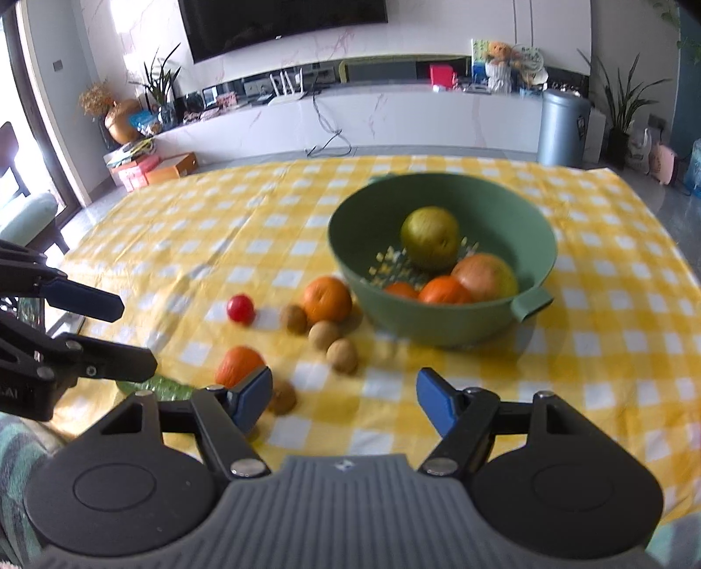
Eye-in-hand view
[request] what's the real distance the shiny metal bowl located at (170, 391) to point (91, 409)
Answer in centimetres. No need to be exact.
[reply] can't see any shiny metal bowl
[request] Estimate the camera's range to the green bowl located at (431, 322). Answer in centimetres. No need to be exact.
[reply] 22 centimeters
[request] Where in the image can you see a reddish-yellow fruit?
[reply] (484, 277)
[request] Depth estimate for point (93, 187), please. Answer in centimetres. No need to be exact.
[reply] 209 centimeters
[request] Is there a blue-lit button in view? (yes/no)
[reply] no
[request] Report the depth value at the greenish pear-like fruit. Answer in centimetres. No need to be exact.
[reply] 29 centimeters
